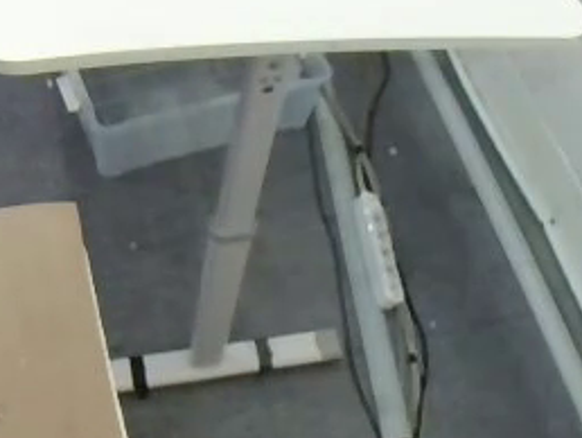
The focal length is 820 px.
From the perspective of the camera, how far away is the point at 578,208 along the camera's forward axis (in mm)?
1627

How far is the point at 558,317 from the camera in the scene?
1.660m

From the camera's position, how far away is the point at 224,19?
0.692 metres

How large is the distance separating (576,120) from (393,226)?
1.457 ft

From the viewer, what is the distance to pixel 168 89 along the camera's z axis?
177.1 centimetres

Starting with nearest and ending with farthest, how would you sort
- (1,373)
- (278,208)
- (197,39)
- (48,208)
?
(1,373) → (48,208) → (197,39) → (278,208)

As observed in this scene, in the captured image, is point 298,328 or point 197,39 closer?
point 197,39

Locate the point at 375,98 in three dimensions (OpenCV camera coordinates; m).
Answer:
(0.198, -0.290, 1.953)

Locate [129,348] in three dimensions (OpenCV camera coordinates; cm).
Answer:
(-29.8, 23.2, 147.8)

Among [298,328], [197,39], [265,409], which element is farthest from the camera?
[298,328]

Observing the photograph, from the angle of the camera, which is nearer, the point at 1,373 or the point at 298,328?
the point at 1,373

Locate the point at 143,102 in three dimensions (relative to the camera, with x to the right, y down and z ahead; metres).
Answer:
(-0.318, -0.248, 1.732)

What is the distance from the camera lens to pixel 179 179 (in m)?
1.718

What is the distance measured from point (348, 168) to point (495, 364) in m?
0.531

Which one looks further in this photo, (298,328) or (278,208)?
(278,208)

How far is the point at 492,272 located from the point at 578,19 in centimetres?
99.3

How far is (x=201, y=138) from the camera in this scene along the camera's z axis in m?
1.725

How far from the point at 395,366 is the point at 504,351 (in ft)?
0.812

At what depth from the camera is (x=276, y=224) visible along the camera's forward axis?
1696 mm

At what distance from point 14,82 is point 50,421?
1483 millimetres

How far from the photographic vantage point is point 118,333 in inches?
58.74

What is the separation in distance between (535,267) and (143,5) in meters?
1.263

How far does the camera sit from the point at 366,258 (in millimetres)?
1640
